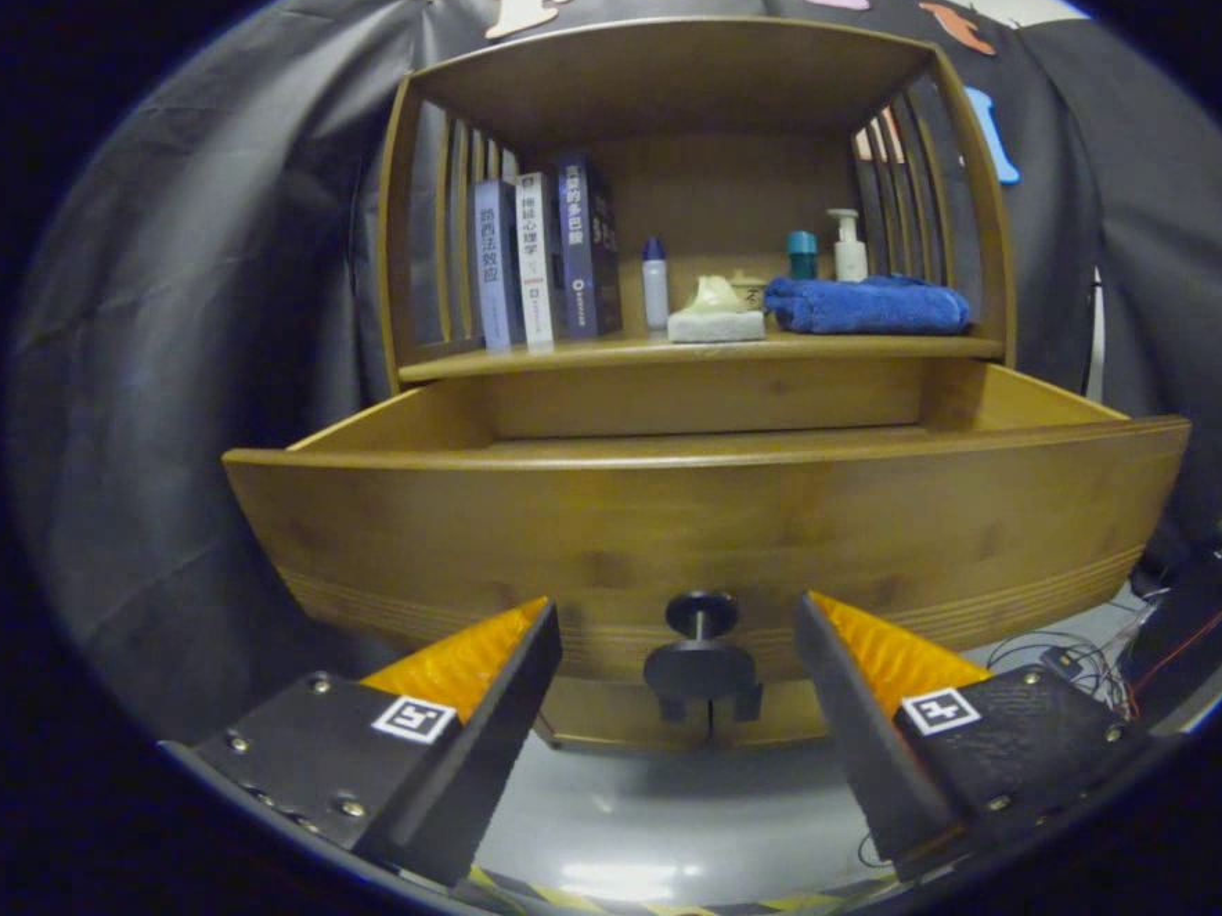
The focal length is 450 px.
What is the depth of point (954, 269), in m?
0.381
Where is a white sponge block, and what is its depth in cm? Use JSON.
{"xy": [716, 325], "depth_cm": 32.8}
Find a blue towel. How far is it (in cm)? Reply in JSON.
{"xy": [887, 305], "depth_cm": 35.1}
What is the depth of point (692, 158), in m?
0.564
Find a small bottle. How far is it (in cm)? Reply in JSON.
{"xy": [653, 284], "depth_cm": 54.9}
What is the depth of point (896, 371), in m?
0.434
